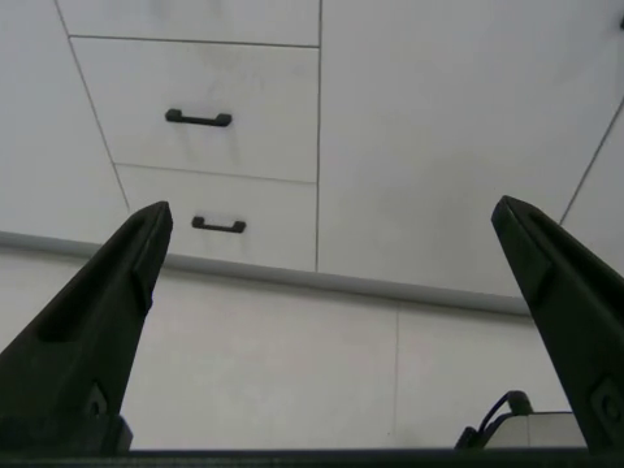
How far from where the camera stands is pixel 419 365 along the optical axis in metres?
0.815

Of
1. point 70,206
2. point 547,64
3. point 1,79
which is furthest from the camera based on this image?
point 70,206

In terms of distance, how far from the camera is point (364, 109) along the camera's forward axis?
617 millimetres

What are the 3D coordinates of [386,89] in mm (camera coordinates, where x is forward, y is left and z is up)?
(593, -103, 199)

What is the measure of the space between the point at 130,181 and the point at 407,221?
503mm

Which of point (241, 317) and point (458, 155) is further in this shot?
point (241, 317)

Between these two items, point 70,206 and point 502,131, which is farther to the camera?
point 70,206

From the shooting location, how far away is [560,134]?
0.593 meters

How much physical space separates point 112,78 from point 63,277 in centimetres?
53.0

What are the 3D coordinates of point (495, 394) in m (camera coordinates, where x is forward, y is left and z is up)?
(0.776, -0.336, -0.294)

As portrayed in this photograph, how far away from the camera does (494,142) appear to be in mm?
615

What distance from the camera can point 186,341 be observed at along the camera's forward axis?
850 millimetres

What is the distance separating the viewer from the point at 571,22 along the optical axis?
1.663ft

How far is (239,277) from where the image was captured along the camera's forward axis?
3.137 ft

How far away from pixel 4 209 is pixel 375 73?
0.818 m

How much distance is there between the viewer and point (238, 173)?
0.725m

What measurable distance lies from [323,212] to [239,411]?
382 millimetres

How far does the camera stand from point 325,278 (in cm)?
91.5

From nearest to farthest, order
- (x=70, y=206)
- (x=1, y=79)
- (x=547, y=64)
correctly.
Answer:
1. (x=547, y=64)
2. (x=1, y=79)
3. (x=70, y=206)

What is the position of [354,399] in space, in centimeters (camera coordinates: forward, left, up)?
(76.9, -7.7, -30.1)

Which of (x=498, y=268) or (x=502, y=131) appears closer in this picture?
(x=502, y=131)

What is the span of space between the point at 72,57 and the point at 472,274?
2.475 ft

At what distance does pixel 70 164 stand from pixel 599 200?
0.891m
